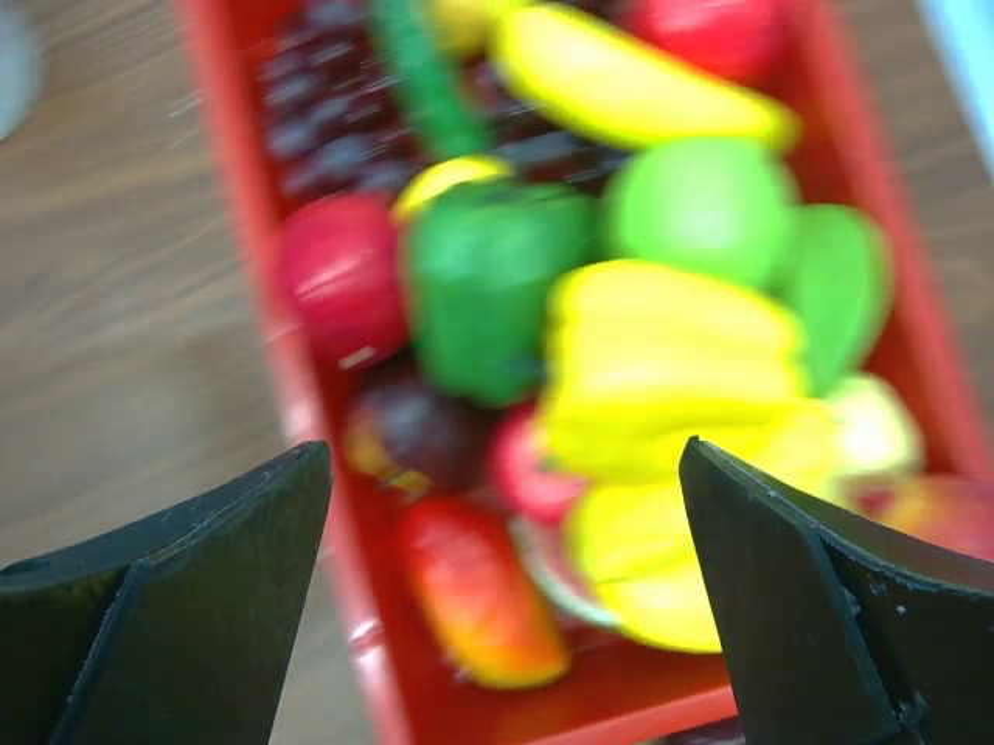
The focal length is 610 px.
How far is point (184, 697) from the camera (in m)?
0.083
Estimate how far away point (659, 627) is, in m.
0.260
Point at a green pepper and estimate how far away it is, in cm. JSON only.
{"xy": [491, 244], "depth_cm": 22.5}
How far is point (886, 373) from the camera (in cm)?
28.6
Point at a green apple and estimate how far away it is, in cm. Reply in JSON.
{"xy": [705, 205], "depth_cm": 23.3}
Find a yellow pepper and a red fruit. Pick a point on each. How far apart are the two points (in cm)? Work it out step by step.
Yellow pepper: pixel (663, 356), depth ≈ 19.5 cm
Red fruit: pixel (336, 264), depth ≈ 24.5 cm
Offset in the image plane ≈ 12.5 cm
Depth offset = 24.5 - 19.5 = 5.0 cm
Total distance = √(offset in the image plane² + depth offset²) = √(12.5² + 5.0²) = 13.5 cm
